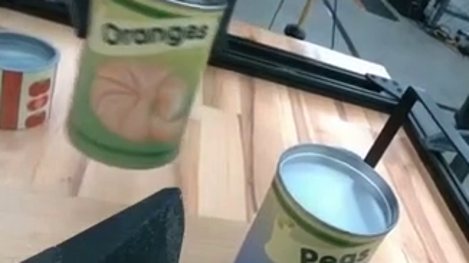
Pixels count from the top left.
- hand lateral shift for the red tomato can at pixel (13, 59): 23.9 centimetres left
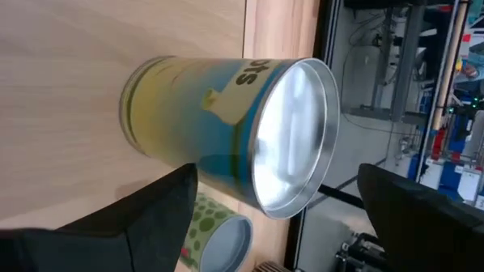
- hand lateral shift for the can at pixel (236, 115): 1.8 centimetres left
